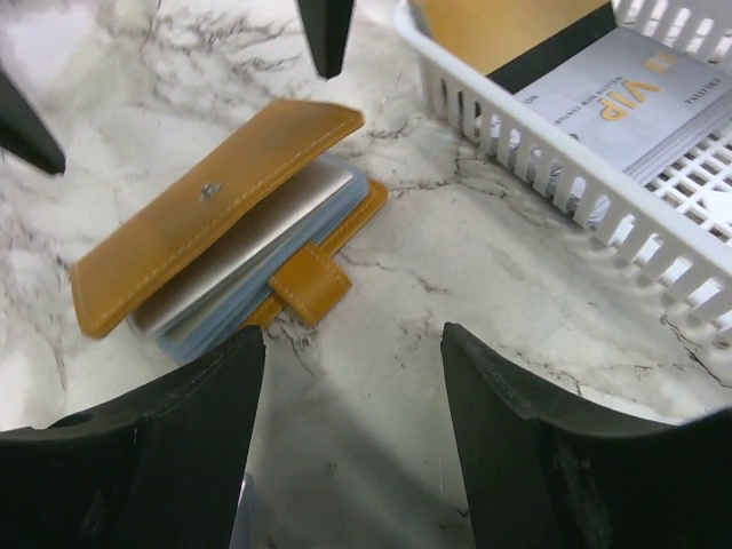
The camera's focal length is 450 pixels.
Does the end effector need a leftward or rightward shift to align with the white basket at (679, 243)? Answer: Right.
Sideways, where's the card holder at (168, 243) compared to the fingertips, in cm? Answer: 5.2 cm to the left.
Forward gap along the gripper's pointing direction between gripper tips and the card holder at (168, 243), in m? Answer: About 0.011 m.
